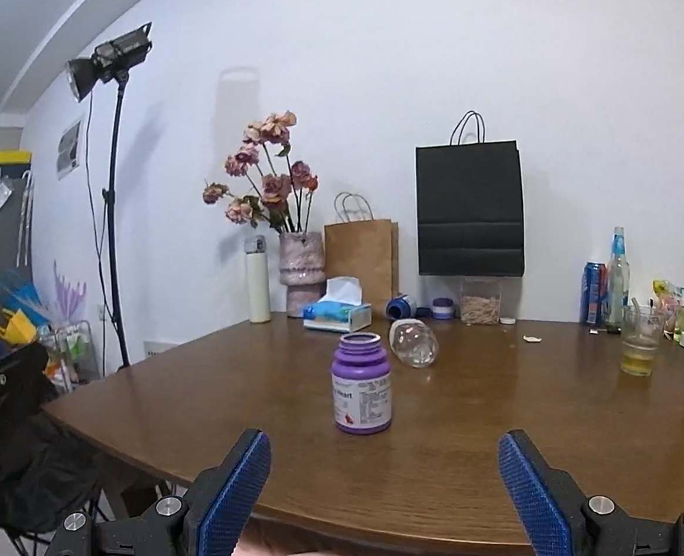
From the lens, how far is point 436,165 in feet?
2.726

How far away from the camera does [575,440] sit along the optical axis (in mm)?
286

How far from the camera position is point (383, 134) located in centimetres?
98.6

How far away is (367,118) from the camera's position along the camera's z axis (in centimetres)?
99.8

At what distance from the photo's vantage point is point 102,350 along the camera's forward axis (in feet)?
5.367

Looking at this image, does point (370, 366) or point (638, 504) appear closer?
point (638, 504)

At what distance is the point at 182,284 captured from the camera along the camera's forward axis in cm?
134.1

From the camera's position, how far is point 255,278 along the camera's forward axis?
0.968 m

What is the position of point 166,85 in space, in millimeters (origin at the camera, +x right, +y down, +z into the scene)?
(-799, -888, 1312)

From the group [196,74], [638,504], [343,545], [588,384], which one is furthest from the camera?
[196,74]

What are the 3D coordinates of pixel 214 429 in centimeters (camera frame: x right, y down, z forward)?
(-15.5, 17.1, 37.7)

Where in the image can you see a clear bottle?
[414, 341]

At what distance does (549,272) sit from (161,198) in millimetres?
1437

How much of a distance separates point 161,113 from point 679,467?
1845mm

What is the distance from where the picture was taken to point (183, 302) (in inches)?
53.05

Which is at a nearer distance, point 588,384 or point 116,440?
point 116,440

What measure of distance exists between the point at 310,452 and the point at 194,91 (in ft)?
4.755

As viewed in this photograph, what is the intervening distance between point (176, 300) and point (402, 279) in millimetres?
924
